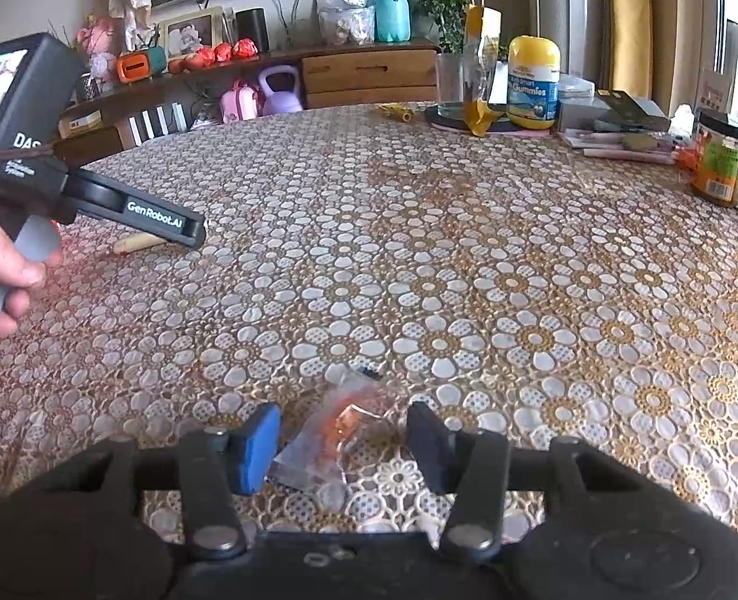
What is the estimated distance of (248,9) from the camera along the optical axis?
60.08 inches

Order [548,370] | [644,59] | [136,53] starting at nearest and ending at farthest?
[548,370], [644,59], [136,53]

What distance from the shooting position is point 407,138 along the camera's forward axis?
446mm

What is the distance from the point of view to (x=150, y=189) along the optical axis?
0.402 m

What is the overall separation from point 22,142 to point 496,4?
1.770 m

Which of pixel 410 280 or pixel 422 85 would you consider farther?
pixel 422 85

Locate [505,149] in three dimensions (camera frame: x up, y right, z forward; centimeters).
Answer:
(15.4, 14.0, 41.0)

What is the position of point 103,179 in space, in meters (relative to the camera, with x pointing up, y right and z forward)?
(0.060, -0.129, 0.178)

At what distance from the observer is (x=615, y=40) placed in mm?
1109

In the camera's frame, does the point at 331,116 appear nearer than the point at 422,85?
Yes

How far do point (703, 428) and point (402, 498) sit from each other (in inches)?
5.51

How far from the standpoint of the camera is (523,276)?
240 mm

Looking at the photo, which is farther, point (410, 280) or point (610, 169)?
point (610, 169)

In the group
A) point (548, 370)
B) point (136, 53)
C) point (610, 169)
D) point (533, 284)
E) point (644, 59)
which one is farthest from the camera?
point (136, 53)

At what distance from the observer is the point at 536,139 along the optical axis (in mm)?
436

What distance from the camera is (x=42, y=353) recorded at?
8.34 inches

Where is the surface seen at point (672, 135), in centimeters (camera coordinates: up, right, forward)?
(20.6, 38.0, 41.2)

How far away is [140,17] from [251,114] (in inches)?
28.98

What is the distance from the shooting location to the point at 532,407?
168mm

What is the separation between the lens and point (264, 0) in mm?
1509

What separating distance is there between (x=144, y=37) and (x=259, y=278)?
1922 millimetres

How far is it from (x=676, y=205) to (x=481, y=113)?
236 millimetres

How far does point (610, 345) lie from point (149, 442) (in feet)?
0.727
